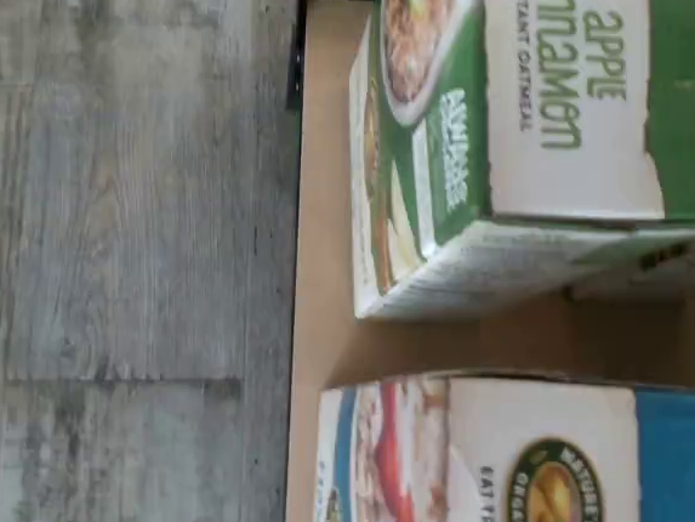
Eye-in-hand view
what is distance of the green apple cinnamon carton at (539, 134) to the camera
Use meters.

0.170 meters

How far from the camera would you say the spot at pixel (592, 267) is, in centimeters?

22.2 centimeters

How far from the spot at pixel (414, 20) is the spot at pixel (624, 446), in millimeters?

134 millimeters

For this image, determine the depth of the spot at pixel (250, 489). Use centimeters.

41.6 centimeters

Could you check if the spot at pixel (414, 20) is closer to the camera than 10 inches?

yes

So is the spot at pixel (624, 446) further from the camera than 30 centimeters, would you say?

no

